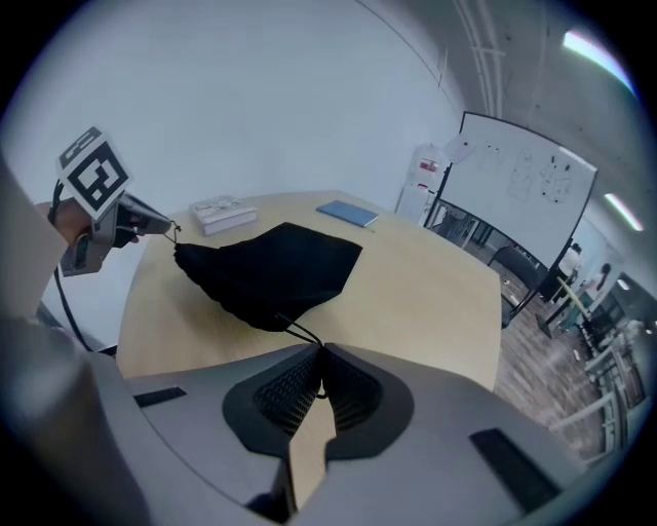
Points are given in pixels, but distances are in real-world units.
Straight-line distance, the spot at pixel 461,262 to the spot at pixel 337,355: 561mm.
The direct distance between the spot at pixel 186,309 and the spot at pixel 447,284 works out to 533mm.
In the real scene, the spot at pixel 350,269 and the spot at pixel 288,226 are separated by 215mm, point to point.
The range from the camera to the spot at pixel 350,269 is 308mm.
